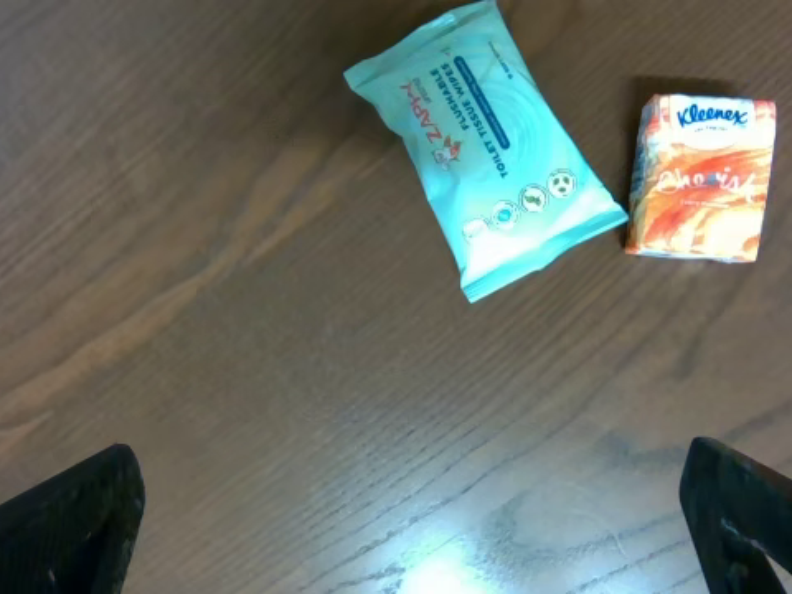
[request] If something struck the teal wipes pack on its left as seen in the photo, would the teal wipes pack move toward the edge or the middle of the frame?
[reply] The edge.
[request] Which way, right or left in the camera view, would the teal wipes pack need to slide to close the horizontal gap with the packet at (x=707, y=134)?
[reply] Right.
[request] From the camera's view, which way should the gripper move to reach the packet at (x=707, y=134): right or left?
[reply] Right.
